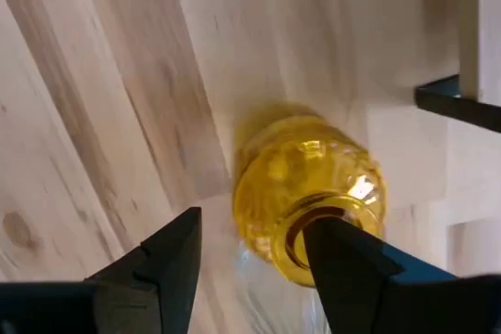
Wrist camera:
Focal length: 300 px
Input: Sweeping a vertical line from the image's left edge toward its right, would it reach the shelf rod at (x=466, y=100) before the small amber vase at (x=307, y=209)?
Output: no
Input: In image coordinates where x increases rightward, what sign, positive or negative, does the horizontal displacement from the small amber vase at (x=307, y=209) to the shelf rod at (x=466, y=100) have?
Output: positive
Input: Measuring distance in pixels from the image's bottom edge, which of the shelf rod at (x=466, y=100) or the small amber vase at (x=307, y=209) is farther?
Output: the shelf rod
